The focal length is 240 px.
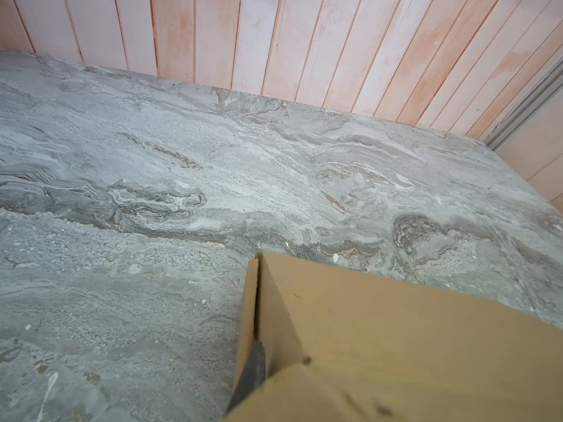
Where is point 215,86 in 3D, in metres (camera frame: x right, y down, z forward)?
(-0.136, -0.235, 0.485)

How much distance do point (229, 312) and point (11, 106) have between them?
0.382 metres

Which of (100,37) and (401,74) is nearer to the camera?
(100,37)

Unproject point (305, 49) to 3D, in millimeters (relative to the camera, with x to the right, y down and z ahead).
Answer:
(47, -296, 476)

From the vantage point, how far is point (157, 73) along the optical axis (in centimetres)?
45.0

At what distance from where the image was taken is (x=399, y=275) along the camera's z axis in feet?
0.988

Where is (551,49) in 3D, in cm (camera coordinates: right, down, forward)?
(63.3, -35.4, 58.3)

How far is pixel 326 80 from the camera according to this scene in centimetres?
52.4

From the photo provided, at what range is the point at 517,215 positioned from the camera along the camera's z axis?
485 millimetres

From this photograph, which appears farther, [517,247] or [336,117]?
[336,117]

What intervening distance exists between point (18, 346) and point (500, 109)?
39.54 inches

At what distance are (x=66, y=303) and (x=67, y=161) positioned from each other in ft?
0.553

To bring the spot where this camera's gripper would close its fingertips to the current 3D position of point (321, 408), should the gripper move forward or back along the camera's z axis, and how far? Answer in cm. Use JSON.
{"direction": "back", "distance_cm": 3.6}

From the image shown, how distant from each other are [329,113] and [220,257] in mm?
423

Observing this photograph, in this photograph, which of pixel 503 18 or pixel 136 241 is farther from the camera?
pixel 503 18

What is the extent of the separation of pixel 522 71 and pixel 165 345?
908 millimetres

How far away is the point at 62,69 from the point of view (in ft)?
1.248

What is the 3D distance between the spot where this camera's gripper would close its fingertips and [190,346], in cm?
13.3

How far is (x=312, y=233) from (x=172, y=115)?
285 mm

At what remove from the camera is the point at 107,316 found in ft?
0.618

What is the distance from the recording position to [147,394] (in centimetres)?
16.5

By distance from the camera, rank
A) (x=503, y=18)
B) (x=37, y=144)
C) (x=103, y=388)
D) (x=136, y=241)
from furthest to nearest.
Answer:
(x=503, y=18) > (x=37, y=144) > (x=136, y=241) > (x=103, y=388)

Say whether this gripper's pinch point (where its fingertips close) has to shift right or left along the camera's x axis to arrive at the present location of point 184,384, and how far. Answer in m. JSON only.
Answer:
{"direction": "left", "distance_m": 0.071}

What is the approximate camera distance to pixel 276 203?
321mm

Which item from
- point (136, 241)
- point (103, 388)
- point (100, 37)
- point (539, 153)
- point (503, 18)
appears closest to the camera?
point (103, 388)

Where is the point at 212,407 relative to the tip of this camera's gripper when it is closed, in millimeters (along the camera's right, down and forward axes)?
(-49, 83, 78)

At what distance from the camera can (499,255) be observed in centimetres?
38.6
